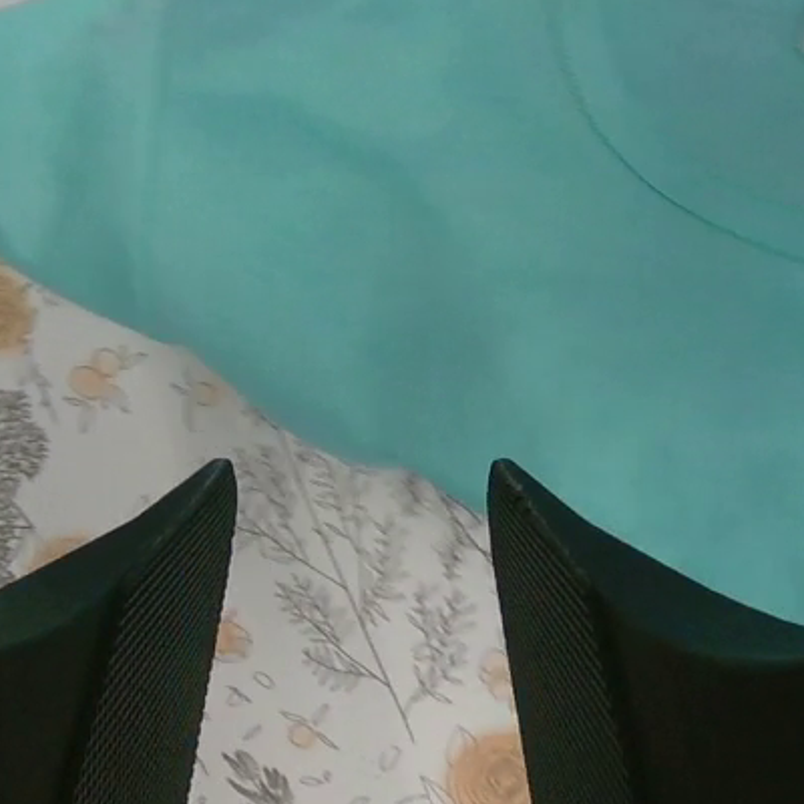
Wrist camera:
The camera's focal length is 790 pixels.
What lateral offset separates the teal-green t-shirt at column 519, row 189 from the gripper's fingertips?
Measured left/right from the fingertips, the teal-green t-shirt at column 519, row 189 sits 4.8 centimeters right.
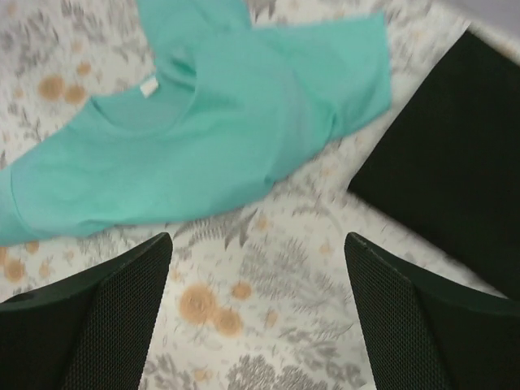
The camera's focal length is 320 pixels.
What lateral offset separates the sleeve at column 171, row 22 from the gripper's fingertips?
Measured left/right from the fingertips, the sleeve at column 171, row 22 sits 11.8 centimeters left.
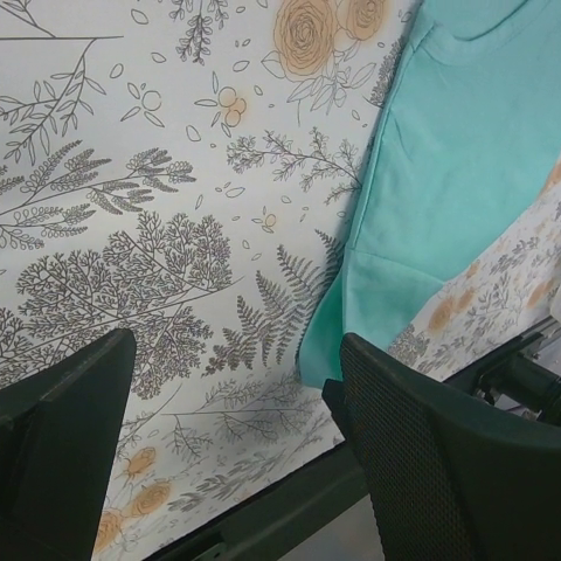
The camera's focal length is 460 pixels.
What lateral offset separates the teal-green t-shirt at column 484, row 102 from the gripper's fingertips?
Measured left/right from the fingertips, the teal-green t-shirt at column 484, row 102 sits 16.3 centimeters right.
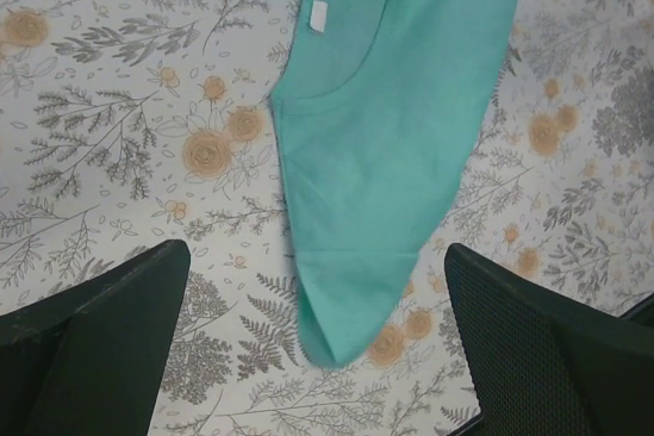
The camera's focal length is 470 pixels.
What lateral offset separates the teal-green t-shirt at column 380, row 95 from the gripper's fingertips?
Measured left/right from the fingertips, the teal-green t-shirt at column 380, row 95 sits 5.9 centimeters right.
